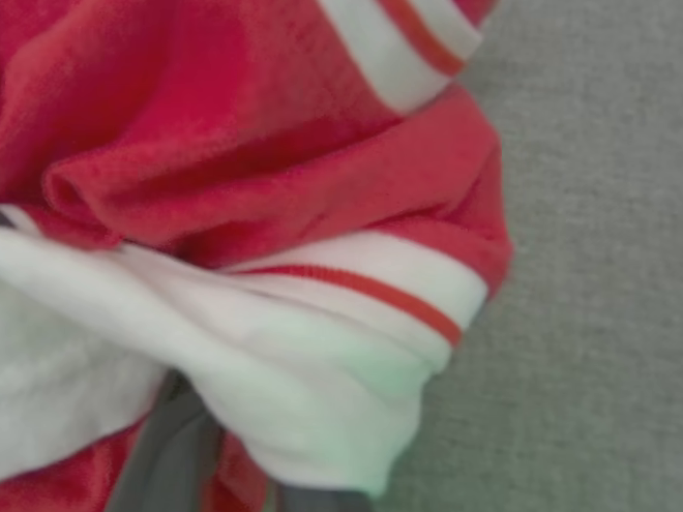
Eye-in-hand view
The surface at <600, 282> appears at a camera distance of 0.124 metres.
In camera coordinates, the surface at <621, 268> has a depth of 0.128 metres.
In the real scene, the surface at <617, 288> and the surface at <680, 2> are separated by 0.113 metres, point to point.
